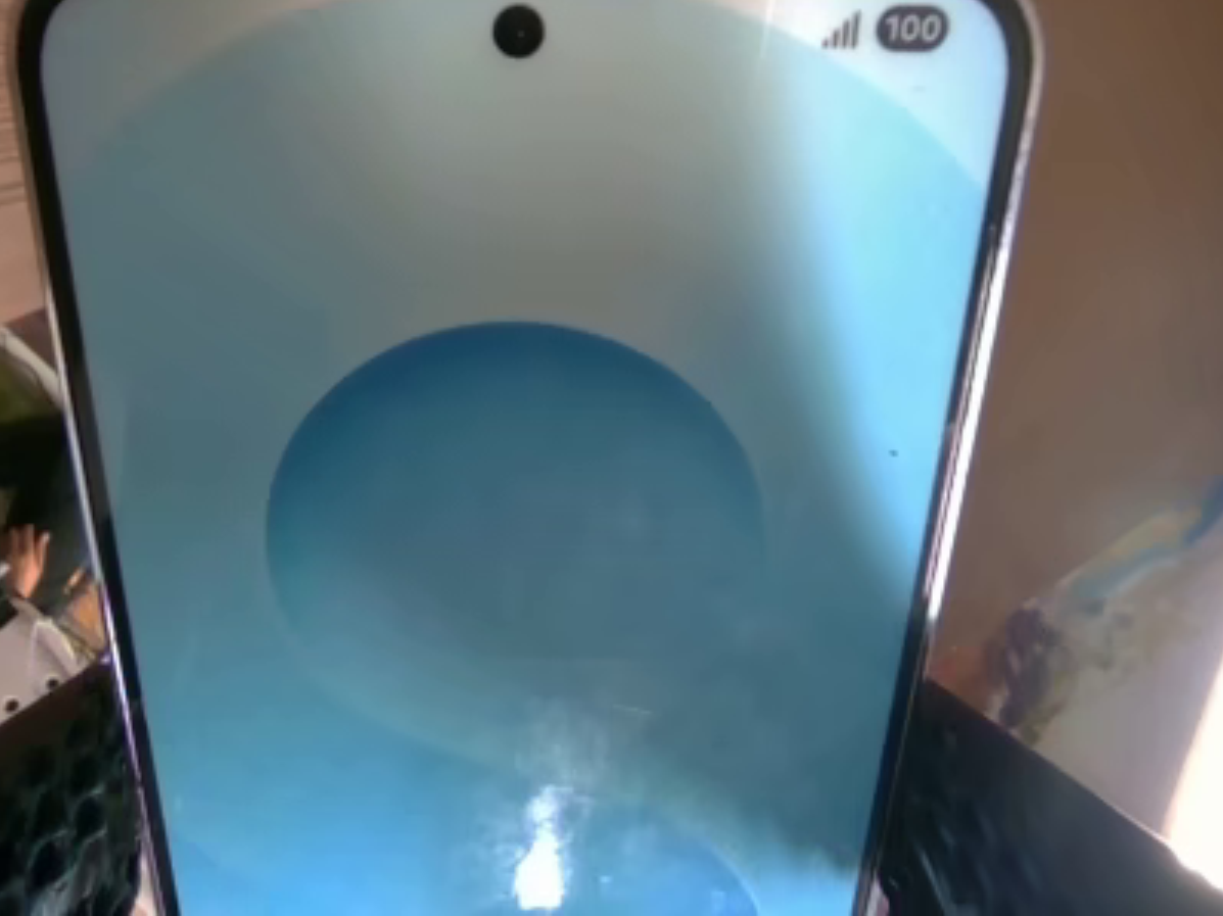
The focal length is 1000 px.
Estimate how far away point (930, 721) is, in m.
0.084
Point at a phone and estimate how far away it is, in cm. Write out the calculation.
Location: (525, 222)
Endpoints: (75, 431), (970, 431)
Size in pixels = 970 - 75 = 895 px
Actual size: about 7.1 cm
Depth = focal length * actual size / size in pixels = 1000 * 7.1 / 895 = 7.9 cm
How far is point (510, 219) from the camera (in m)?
0.074
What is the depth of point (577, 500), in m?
0.082
